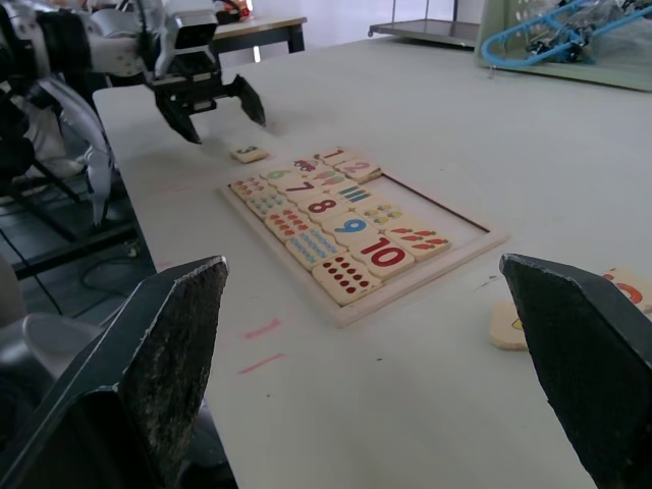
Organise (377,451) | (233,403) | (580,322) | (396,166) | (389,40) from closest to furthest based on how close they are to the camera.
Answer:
(580,322), (377,451), (233,403), (396,166), (389,40)

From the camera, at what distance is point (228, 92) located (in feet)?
1.526

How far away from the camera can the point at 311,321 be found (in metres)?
0.212

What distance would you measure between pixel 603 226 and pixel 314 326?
7.66 inches

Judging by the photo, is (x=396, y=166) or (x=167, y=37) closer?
(x=396, y=166)

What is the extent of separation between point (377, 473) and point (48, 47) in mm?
459

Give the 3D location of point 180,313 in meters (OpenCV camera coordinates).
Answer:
(-0.026, 0.013, 0.073)

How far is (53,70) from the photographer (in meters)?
0.396

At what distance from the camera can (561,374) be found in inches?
3.05

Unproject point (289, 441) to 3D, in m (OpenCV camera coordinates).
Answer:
(-0.013, 0.079, 0.159)

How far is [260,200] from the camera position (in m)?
0.319

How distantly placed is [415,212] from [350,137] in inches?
6.44

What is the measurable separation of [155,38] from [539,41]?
492 mm

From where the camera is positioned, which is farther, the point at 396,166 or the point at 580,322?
the point at 396,166

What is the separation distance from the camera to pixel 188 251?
280mm

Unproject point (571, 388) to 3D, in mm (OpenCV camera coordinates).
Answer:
(47, 28, 75)

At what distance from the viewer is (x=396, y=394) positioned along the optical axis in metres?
0.171

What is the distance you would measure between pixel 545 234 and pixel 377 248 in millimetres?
107

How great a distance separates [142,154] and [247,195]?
194 millimetres

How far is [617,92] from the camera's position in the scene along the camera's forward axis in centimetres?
44.2

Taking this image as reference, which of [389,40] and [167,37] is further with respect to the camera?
[389,40]

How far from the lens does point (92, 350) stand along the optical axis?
6.0 cm

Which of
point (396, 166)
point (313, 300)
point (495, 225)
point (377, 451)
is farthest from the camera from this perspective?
point (396, 166)
